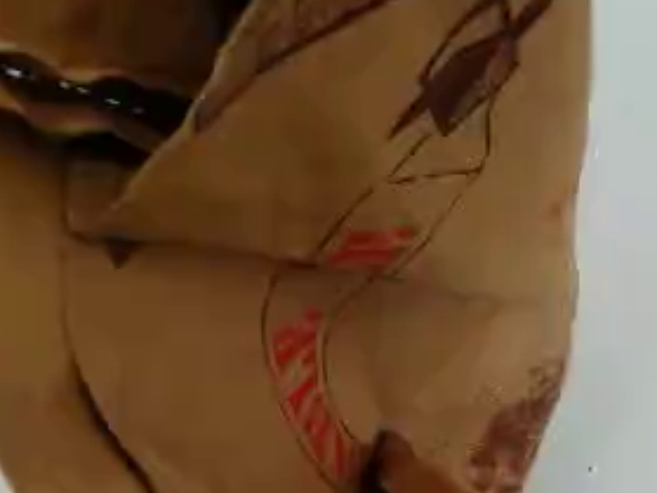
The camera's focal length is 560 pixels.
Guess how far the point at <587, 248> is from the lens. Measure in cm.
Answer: 62.1 centimetres
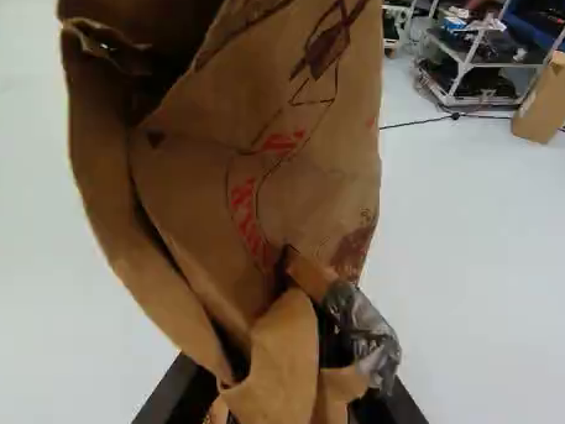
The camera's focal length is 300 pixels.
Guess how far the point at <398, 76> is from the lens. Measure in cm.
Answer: 228.0 centimetres
